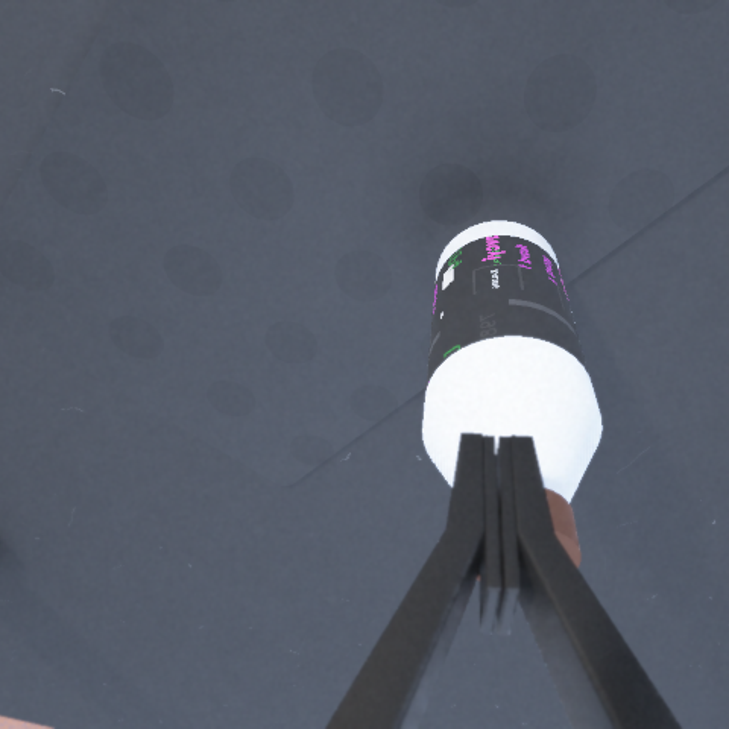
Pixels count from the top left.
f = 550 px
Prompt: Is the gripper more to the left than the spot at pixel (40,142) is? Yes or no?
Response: no

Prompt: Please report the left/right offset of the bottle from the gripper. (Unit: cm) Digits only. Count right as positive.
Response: 0.7

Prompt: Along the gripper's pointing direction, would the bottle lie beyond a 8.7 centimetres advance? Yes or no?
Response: no

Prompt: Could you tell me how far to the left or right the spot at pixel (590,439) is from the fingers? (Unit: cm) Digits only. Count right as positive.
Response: 3.2

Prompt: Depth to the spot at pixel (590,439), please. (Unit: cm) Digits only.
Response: 16.5

